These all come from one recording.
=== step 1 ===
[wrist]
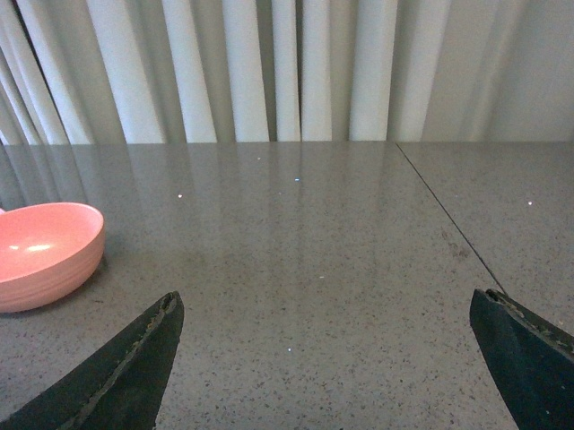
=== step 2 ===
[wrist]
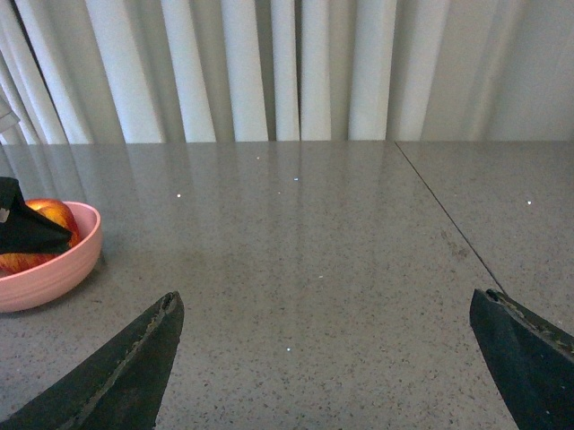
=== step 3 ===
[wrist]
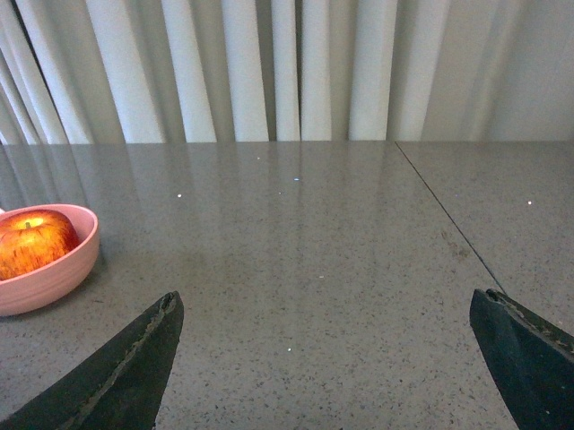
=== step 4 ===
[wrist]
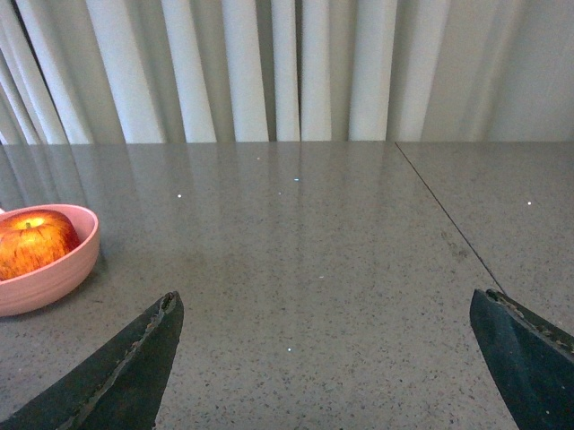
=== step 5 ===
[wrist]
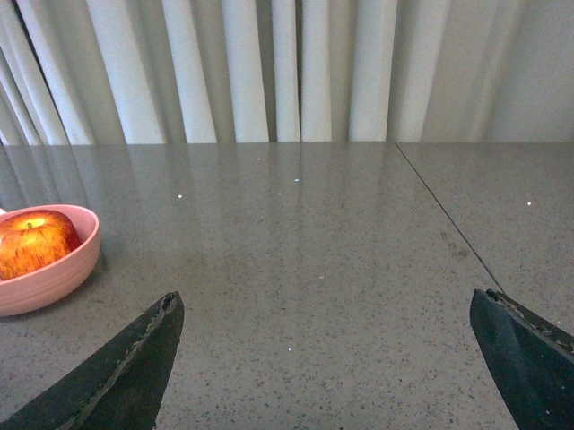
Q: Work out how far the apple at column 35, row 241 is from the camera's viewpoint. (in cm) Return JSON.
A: {"estimate_cm": 32.3}
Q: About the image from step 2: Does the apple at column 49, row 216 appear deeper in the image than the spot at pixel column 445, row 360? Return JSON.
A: {"estimate": true}
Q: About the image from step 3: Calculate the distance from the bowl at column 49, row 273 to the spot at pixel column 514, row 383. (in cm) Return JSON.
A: {"estimate_cm": 32.9}
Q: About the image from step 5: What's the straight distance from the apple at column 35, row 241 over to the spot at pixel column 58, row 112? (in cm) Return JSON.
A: {"estimate_cm": 50.7}
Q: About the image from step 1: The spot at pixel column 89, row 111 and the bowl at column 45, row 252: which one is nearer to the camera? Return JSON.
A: {"estimate": "bowl at column 45, row 252"}
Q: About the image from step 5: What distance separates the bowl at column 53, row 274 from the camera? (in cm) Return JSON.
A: {"estimate_cm": 29.7}
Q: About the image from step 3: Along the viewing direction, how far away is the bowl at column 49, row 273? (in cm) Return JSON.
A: {"estimate_cm": 29.5}
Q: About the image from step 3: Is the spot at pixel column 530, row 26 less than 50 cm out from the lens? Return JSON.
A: {"estimate": false}
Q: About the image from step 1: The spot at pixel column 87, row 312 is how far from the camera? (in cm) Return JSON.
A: {"estimate_cm": 31.9}
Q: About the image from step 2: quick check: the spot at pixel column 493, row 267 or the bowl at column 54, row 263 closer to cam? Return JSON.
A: {"estimate": "bowl at column 54, row 263"}
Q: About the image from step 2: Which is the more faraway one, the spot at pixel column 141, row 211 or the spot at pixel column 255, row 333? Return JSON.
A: {"estimate": "spot at pixel column 141, row 211"}
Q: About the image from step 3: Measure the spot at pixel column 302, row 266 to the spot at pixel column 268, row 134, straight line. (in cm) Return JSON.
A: {"estimate_cm": 43.5}
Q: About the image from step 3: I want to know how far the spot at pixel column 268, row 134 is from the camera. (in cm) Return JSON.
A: {"estimate_cm": 74.0}
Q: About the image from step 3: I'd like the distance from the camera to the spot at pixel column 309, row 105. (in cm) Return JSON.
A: {"estimate_cm": 68.9}
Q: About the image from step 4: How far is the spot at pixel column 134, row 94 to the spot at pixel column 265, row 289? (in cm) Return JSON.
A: {"estimate_cm": 53.3}
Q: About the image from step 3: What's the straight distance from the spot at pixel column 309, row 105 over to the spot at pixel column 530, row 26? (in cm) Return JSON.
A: {"estimate_cm": 41.4}
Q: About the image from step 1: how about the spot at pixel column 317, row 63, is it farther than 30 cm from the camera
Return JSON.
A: {"estimate": true}
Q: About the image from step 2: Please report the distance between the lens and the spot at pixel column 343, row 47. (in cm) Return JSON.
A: {"estimate_cm": 65.7}
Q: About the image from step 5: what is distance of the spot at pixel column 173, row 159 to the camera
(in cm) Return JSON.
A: {"estimate_cm": 64.1}
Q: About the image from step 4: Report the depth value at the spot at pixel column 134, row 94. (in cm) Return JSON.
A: {"estimate_cm": 68.1}
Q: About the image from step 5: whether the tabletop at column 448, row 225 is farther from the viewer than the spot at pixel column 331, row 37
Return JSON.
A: {"estimate": false}
